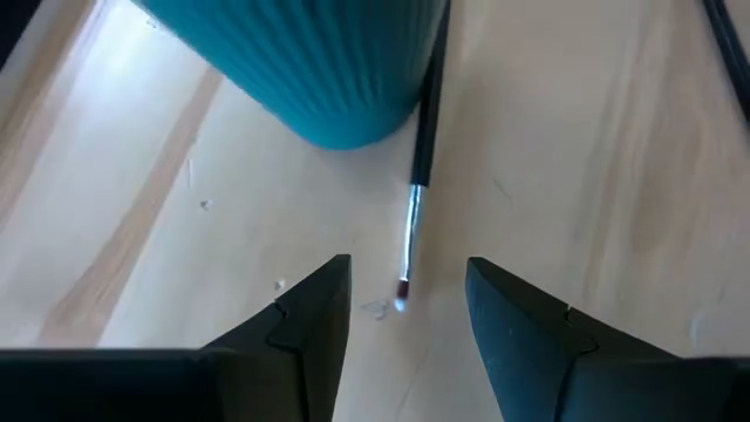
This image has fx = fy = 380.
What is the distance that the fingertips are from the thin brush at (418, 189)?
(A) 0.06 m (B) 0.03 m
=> (B) 0.03 m
